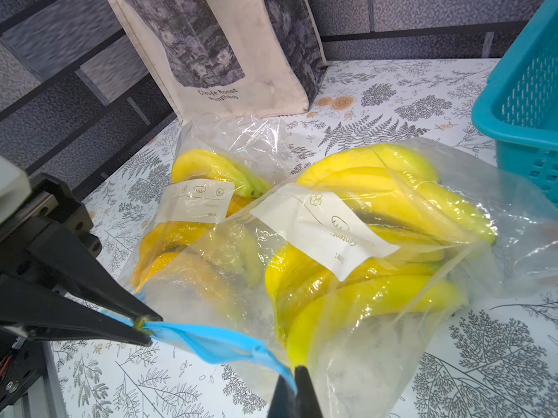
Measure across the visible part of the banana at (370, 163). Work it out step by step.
True size: about 10.9 cm
Edge pixels: (309, 167), (428, 161)
Size in pixels = sqrt((428 - 309)^2 + (167 - 161)^2) = 119 px
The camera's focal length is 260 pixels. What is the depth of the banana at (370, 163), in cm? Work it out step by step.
Depth = focal length * true size / size in pixels = 260 * 10.9 / 119 = 23.8 cm
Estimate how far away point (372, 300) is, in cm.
19.3
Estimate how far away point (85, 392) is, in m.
0.310
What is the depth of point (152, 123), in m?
0.718
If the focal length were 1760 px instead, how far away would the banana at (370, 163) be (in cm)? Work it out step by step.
Depth = focal length * true size / size in pixels = 1760 * 10.9 / 119 = 161.2 cm
